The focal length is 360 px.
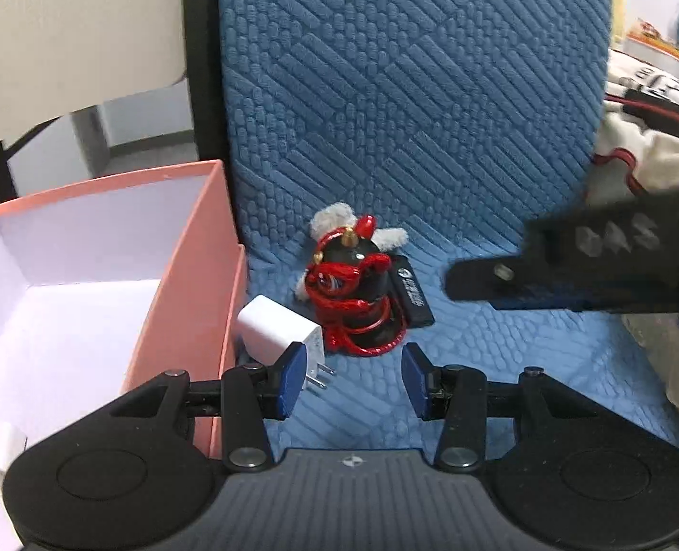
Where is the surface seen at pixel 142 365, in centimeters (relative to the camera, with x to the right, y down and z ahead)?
(-7.9, 3.6, 12.6)

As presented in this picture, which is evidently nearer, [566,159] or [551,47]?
[551,47]

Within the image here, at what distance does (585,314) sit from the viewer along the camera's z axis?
0.924 ft

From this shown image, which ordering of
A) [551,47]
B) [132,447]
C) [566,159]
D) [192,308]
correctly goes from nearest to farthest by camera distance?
1. [132,447]
2. [192,308]
3. [551,47]
4. [566,159]

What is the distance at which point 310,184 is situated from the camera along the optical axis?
307mm

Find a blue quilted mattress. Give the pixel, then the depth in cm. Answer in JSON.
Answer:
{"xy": [403, 110], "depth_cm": 27.0}

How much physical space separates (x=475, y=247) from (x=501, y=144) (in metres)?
0.111

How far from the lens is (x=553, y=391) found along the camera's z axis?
0.265ft

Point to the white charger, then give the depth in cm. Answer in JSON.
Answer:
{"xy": [279, 332], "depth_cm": 22.5}

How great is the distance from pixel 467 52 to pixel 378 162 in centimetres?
12.4

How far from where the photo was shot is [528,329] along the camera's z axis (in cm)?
27.7

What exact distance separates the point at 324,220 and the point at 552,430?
256mm

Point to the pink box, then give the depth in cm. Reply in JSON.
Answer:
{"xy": [92, 273], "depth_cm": 31.8}

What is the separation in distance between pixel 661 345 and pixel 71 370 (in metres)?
0.526

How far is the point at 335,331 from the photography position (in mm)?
262

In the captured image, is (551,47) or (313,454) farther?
(551,47)

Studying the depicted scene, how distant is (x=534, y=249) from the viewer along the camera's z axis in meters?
0.078

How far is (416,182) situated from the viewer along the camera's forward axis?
0.312 metres

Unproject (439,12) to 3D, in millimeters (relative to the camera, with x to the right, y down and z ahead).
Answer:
(75, -204, 218)

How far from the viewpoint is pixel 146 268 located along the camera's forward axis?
32.1 cm

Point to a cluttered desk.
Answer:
(665, 48)
